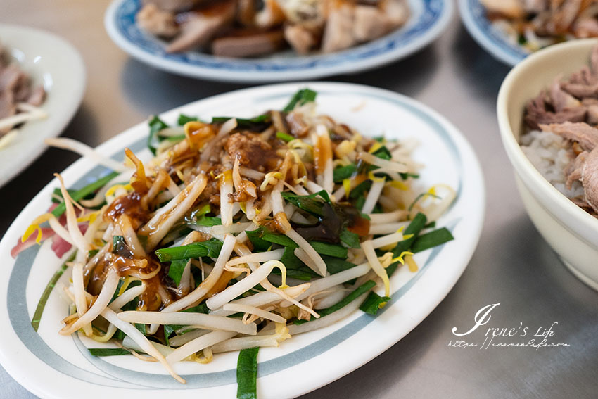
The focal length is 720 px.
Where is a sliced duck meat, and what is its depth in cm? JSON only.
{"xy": [248, 43], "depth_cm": 52.8}
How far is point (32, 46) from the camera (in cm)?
52.5
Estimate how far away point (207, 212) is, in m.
0.328
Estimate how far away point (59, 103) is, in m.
0.452
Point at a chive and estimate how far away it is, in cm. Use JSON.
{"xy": [48, 293], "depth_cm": 32.2}
